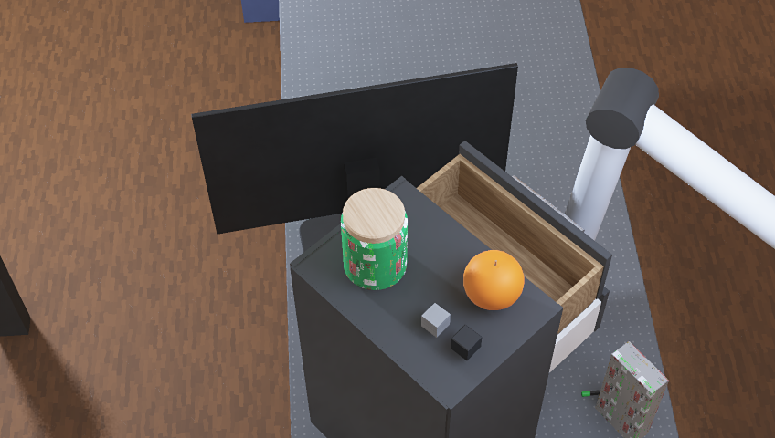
Quick sanity check: point <340, 140> more than 400 cm out from the camera? Reply YES or NO.
Answer:
NO
Is the jar at <374, 238> nearer to the camera than the box at <631, 392>, or the other way round?
Answer:
the jar
The monitor at <345, 145> is how far from the block at <466, 342>? Report lengths in cm.
Answer:
54 cm
Along the viewing direction, how far away is point <600, 408>? Report lengths in cm.
Answer:
204 cm
Does point <512, 163> appear closer to the camera than the block at <466, 342> in this picture? Reply YES or NO.
Answer:
NO
I want to know how far the monitor at <345, 145> is from the camera. Report lengths in cm.
Answer:
197 cm
